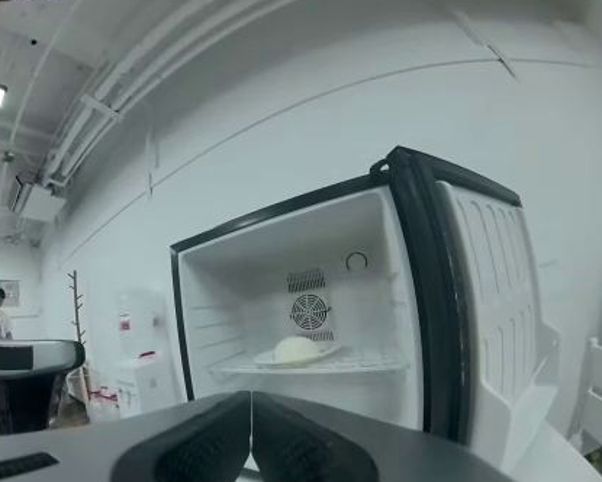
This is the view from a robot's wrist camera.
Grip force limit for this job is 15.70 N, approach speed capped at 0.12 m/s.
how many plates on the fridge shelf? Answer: One plate
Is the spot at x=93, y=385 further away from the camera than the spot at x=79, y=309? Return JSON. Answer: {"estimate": false}
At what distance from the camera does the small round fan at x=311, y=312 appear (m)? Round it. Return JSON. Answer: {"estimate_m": 0.5}
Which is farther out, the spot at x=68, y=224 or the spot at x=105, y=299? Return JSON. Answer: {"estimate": "spot at x=68, y=224"}
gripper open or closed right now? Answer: The gripper is closed, with its two fingers together.
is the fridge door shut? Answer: No, it's open.
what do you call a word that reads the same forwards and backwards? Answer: A word that reads the same both ways is called a palindrome.
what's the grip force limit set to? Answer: The grip force limit is 15.70 N.
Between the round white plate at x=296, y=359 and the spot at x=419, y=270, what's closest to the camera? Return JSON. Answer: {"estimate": "spot at x=419, y=270"}
